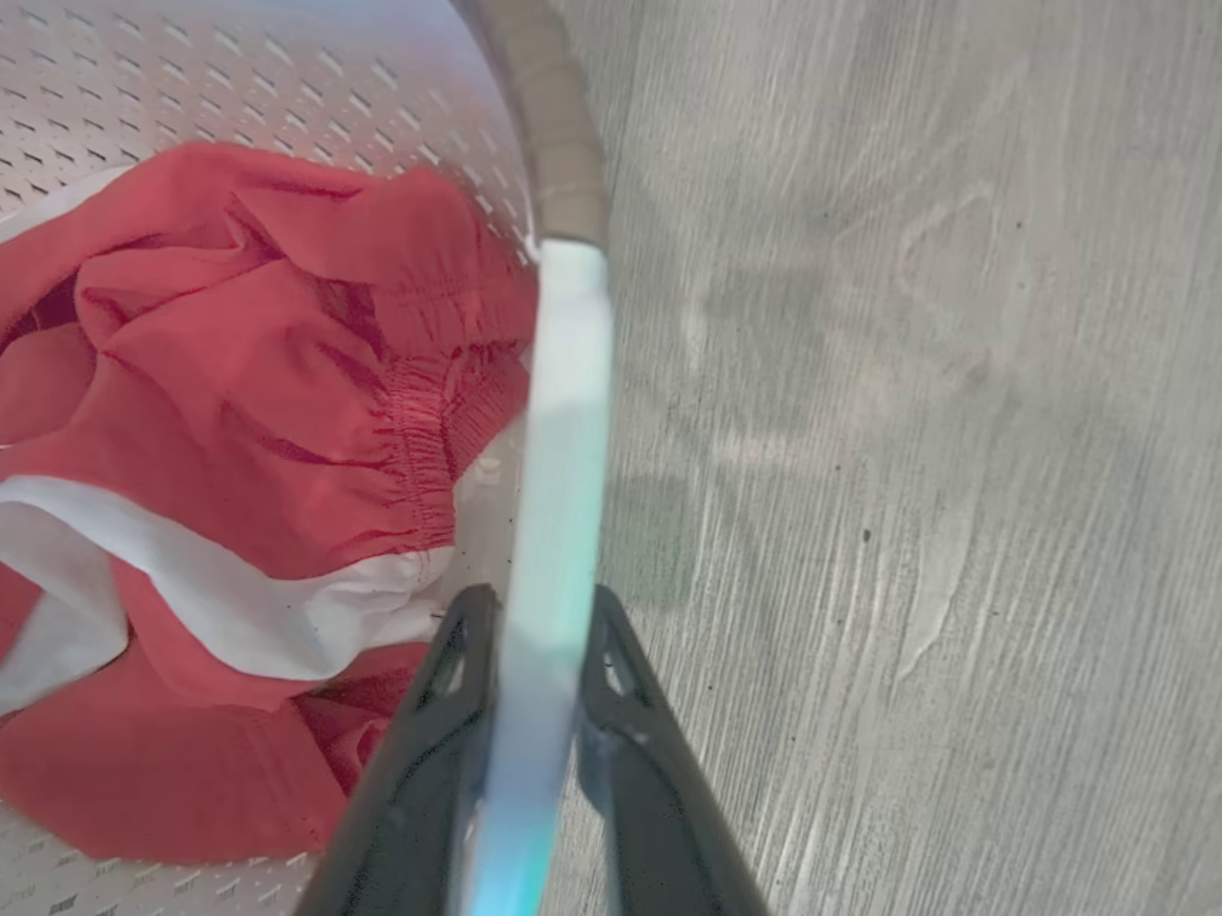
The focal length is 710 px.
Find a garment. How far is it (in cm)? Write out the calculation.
Pixel: (203, 389)
Opposite edges: (36, 811), (292, 161)
Apparent span = √((292 - 36)² + (811 - 161)²) = 699 px
Physical span ≈ 20.8 cm
Distance from the camera = focal length × physical span / apparent span = 710 × 20.8 / 699 = 21.1 cm
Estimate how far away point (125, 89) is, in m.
0.186
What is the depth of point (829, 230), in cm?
22.9
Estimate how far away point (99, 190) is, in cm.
20.5
